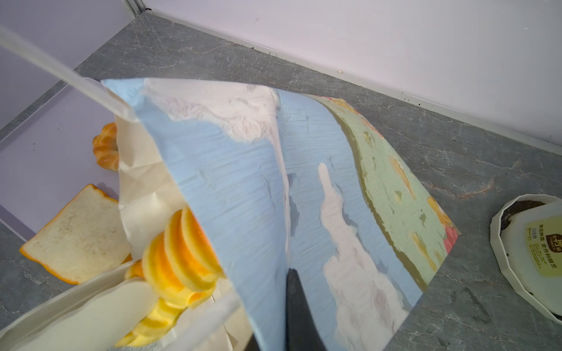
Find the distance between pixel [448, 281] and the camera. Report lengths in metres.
0.275 m.

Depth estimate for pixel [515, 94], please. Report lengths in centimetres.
33.7 cm.

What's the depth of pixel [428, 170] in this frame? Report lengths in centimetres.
34.0 cm.

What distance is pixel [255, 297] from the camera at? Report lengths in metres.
0.070 m.

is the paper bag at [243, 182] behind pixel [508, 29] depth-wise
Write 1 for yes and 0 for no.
0

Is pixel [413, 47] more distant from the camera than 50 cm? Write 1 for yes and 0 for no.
0

